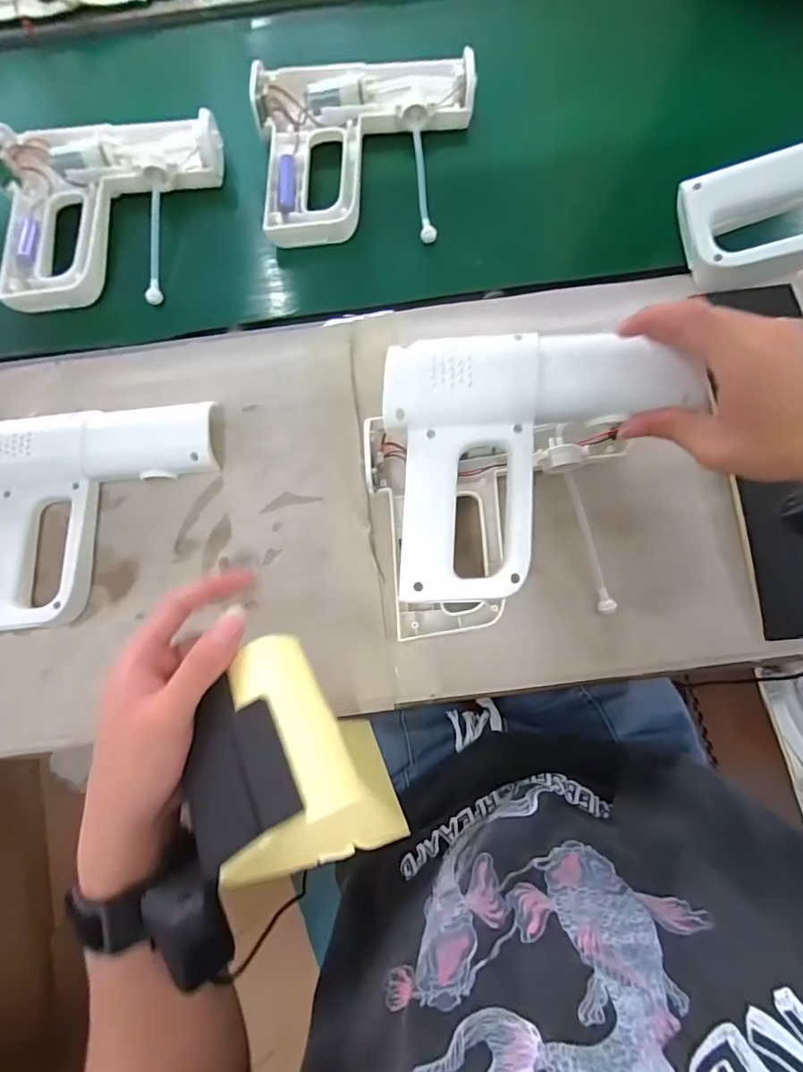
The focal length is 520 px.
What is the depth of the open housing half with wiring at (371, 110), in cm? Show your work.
Edge pixels: (249, 96), (475, 96)
True size: about 21.7 cm
Size in pixels = 475 - 249 = 226 px
Distance = focal length * true size / size in pixels = 520 * 21.7 / 226 = 49.9 cm
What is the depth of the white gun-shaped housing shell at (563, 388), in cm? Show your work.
Edge pixels: (382, 404), (705, 404)
True size: about 21.2 cm
Size in pixels = 705 - 382 = 323 px
Distance = focal length * true size / size in pixels = 520 * 21.2 / 323 = 34.1 cm
